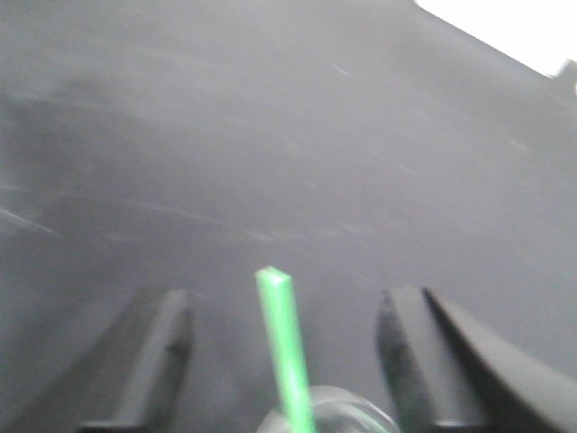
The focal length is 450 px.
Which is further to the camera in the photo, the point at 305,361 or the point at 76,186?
the point at 76,186

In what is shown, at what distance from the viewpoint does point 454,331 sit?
90 mm

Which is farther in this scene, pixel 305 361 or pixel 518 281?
pixel 518 281

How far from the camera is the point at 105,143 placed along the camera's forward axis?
0.868 feet

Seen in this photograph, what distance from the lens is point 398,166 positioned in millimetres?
297

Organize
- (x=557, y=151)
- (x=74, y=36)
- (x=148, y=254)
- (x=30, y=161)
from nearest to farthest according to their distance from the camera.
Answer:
(x=148, y=254), (x=30, y=161), (x=74, y=36), (x=557, y=151)

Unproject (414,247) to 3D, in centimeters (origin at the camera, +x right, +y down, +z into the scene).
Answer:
(7.3, 2.6, 25.9)

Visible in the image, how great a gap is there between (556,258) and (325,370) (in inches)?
6.57

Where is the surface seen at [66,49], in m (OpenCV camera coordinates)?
(-0.151, -0.106, 0.309)

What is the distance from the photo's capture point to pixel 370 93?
1.117ft

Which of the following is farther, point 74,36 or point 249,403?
point 74,36

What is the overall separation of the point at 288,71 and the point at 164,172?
0.135m

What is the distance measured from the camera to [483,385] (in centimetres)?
7.6

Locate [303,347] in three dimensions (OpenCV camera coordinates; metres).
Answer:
(0.008, 0.068, 0.212)

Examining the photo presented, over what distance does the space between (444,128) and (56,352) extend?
282 millimetres

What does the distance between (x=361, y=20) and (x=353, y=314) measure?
287mm

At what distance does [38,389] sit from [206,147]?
0.503ft

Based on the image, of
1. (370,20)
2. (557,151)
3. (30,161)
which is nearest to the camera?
(30,161)

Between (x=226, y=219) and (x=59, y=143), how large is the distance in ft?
0.352

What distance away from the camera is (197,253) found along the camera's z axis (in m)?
0.231

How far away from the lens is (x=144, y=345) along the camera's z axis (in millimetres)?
92

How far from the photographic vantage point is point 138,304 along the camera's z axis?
0.106m

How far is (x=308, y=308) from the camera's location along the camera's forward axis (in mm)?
224
